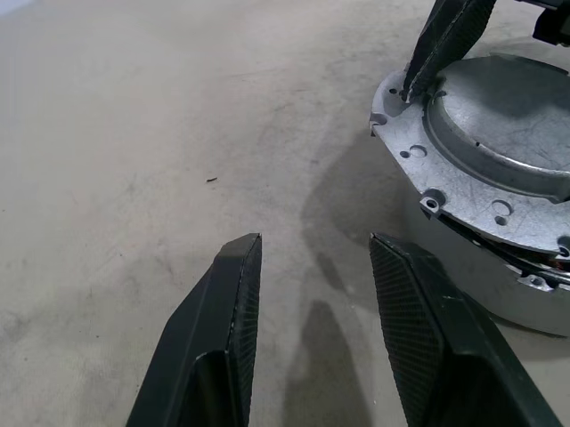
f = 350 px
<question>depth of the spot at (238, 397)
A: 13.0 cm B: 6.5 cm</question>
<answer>B</answer>
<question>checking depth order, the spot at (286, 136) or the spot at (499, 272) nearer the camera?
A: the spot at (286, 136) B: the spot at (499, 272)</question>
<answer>B</answer>
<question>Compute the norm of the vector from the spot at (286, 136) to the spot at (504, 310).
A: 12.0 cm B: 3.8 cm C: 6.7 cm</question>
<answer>A</answer>
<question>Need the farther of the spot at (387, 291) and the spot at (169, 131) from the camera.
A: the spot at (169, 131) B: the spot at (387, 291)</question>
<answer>A</answer>
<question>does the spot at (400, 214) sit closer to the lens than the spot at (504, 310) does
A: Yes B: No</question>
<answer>B</answer>
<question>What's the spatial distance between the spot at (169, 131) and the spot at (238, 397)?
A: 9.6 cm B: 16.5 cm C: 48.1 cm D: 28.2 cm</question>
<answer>B</answer>
